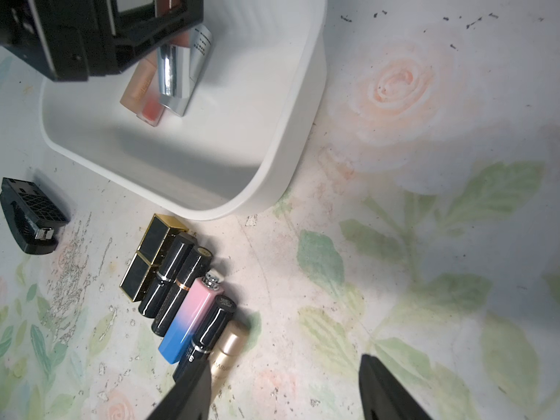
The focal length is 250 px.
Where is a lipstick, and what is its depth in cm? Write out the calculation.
Position in the image: (189, 310)
Opposite edges: (159, 350), (212, 269)
Size in the image = √((212 - 159)² + (350 - 269)²) = 97 px
Physical size ≈ 8.1 cm
Depth = focal length × physical size / size in the image = 250 × 8.1 / 97 = 20.9 cm
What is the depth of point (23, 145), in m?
0.348
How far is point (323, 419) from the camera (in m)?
0.176
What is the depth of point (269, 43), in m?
0.218
